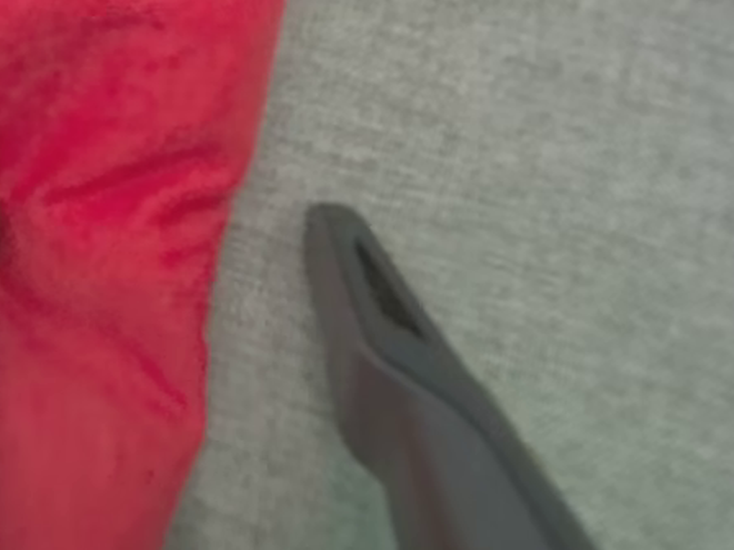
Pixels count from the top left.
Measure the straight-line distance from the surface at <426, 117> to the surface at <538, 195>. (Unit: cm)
1.6
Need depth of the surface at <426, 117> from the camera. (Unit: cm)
10.5
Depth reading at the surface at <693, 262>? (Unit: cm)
10.9
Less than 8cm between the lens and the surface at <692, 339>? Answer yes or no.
No
